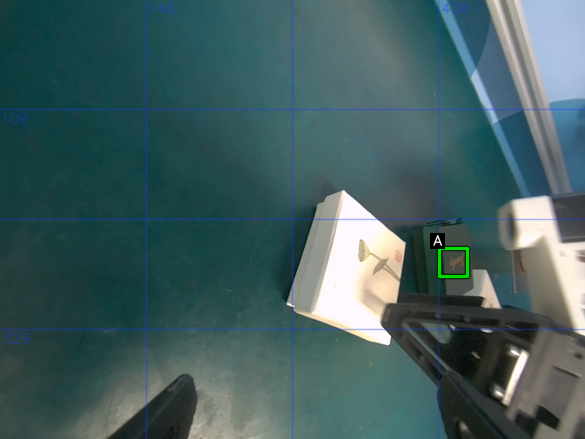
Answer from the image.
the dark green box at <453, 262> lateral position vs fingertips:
6 inches to the right
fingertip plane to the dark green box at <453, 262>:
7 inches
